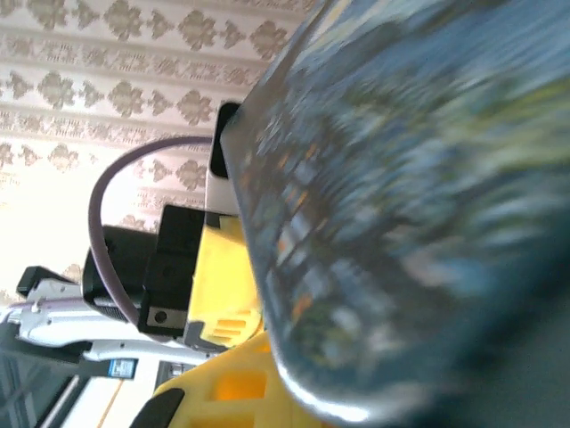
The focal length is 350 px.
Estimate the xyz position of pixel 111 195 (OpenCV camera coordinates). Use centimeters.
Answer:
(-39.2, -4.0, 77.0)

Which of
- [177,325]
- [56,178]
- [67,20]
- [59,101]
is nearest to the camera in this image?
[177,325]

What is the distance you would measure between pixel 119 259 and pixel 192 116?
0.539 meters

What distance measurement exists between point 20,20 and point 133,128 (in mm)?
260

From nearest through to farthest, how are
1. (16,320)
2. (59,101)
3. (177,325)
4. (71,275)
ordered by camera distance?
(177,325), (16,320), (59,101), (71,275)

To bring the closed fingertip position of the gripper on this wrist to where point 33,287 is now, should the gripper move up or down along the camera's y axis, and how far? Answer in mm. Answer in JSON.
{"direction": "down", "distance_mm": 45}

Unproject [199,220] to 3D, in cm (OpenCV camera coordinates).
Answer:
(-4.5, 0.4, 17.7)

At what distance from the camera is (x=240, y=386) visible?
0.072 metres

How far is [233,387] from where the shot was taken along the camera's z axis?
7.2 centimetres

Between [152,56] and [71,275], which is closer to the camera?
[152,56]

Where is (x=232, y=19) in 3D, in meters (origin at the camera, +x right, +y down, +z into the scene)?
(-0.104, -0.362, 0.643)

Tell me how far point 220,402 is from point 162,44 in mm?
729

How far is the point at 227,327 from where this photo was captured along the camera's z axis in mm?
126

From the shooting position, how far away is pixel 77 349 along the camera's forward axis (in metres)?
0.405

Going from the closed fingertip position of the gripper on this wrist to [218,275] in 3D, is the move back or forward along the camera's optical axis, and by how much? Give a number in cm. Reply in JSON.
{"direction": "forward", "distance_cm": 2.7}

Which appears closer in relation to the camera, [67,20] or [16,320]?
[16,320]

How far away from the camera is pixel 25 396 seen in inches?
100.48

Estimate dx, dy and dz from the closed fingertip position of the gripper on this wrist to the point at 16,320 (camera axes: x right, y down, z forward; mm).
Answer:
(-282, 75, 263)

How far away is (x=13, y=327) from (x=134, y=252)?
234 mm

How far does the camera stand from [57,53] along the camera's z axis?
656 mm

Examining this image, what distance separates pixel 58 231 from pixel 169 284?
0.779 metres

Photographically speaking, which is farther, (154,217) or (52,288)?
(154,217)

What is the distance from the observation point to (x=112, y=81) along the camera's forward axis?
2.224 feet

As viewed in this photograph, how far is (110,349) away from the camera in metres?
0.419

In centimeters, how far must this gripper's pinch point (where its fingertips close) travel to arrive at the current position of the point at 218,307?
3.5

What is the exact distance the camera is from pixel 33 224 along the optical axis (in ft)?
2.575

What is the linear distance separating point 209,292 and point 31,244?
0.893 m
